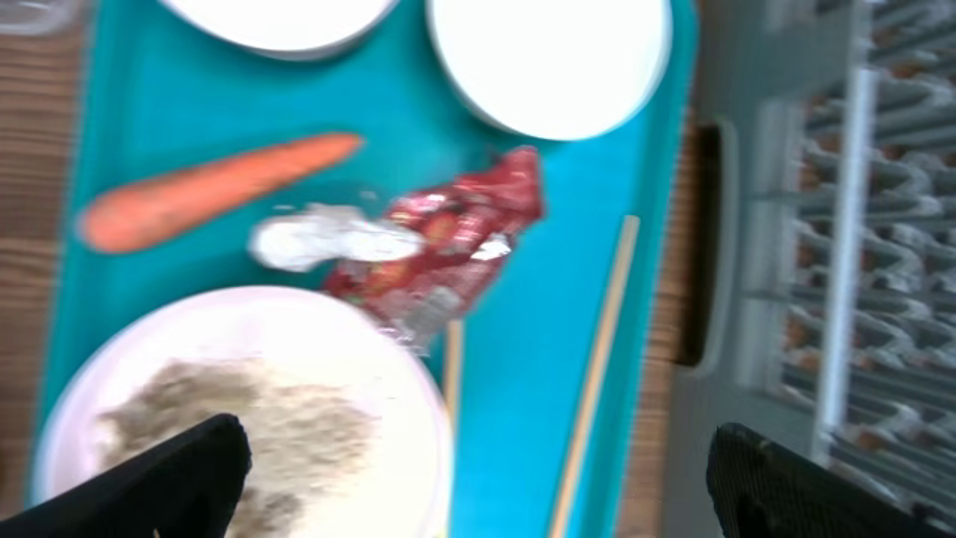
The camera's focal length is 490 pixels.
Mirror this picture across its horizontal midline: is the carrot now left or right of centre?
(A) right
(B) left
B
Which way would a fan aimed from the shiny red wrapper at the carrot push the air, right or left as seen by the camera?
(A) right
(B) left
B
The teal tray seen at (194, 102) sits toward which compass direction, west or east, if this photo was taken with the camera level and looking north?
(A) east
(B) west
B
